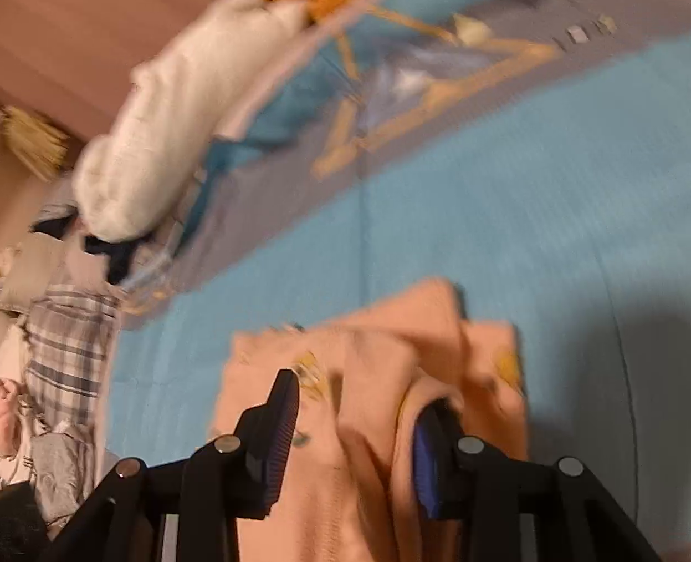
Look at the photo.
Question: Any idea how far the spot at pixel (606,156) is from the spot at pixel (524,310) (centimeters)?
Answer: 9.2

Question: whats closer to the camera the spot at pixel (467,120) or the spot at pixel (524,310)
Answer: spot at pixel (524,310)

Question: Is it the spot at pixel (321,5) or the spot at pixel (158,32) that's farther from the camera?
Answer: spot at pixel (158,32)

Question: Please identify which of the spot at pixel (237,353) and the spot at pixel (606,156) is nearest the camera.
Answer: spot at pixel (606,156)

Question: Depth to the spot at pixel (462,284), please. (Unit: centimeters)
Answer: 15.6

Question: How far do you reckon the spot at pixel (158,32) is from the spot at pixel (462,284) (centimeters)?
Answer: 131.7

